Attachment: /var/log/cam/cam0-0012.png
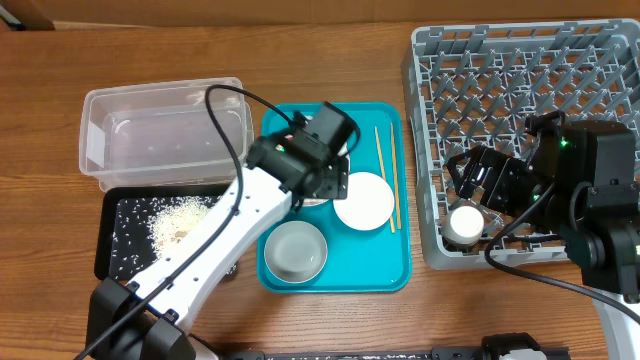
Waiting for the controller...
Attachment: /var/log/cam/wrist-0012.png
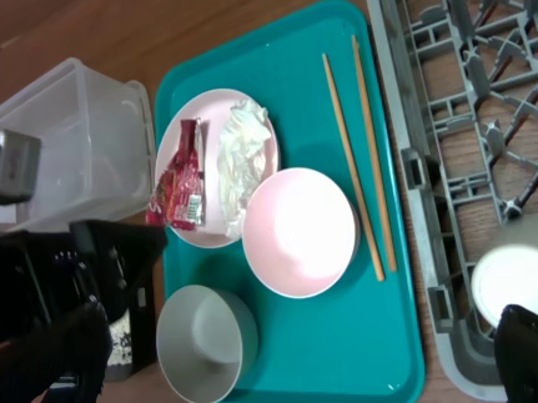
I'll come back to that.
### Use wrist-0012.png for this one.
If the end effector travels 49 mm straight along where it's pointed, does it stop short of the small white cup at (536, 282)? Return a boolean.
True

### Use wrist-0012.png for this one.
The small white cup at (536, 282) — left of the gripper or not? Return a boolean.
False

